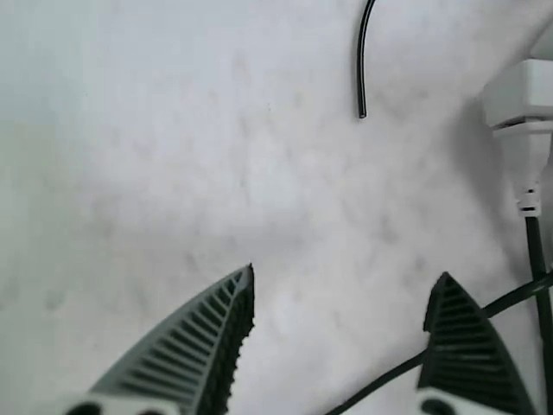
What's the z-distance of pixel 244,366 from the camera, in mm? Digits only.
175
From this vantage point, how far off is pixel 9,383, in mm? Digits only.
181
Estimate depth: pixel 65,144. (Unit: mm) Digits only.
192
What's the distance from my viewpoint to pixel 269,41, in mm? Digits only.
190
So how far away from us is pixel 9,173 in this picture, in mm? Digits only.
192
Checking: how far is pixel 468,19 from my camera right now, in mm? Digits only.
185
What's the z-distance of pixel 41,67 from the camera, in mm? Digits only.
197
